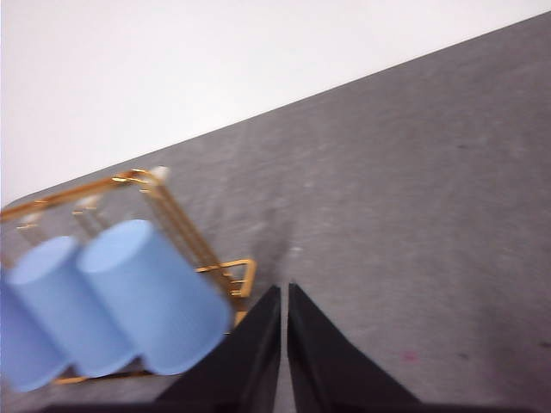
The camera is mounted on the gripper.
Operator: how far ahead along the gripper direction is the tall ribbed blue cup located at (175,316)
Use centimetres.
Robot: 13.5 centimetres
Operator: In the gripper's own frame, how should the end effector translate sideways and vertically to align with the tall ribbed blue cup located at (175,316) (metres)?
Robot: 0.080 metres to the left, then 0.109 metres down
